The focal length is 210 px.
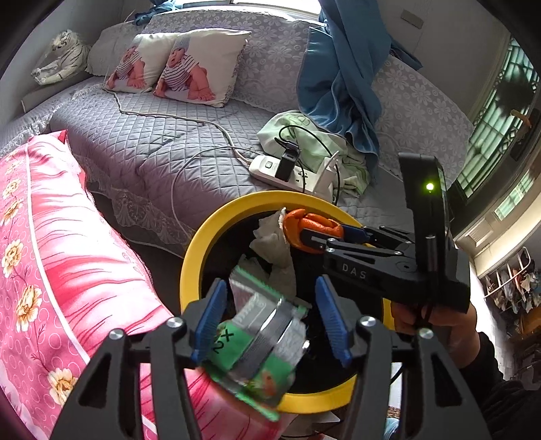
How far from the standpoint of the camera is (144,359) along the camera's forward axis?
0.062 metres

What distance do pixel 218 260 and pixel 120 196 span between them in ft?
1.400

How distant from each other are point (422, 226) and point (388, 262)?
0.037m

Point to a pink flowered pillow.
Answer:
[68, 254]

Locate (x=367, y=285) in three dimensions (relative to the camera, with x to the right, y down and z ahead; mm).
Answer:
(71, 40, 137)

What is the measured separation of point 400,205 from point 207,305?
26.62 inches

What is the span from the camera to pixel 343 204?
18.64 inches

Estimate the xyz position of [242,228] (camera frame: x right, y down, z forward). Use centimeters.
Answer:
(-3.6, -0.2, 26.3)

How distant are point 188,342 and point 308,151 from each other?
489 mm

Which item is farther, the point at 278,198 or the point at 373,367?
the point at 278,198

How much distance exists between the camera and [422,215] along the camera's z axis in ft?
0.362

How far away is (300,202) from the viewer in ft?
0.937

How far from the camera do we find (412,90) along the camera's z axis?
0.543 metres

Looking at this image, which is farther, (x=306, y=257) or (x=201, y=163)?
(x=201, y=163)

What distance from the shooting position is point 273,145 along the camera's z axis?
1.624 feet

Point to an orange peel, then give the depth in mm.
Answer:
[298, 220], 236 mm

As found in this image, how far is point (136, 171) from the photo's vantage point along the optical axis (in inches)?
16.51

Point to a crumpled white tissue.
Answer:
(274,244)

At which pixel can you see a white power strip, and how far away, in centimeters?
[271, 173], 43.3 centimeters

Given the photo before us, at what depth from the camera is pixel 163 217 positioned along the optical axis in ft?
1.550

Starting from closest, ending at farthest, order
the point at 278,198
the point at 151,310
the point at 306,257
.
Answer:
the point at 151,310 < the point at 278,198 < the point at 306,257
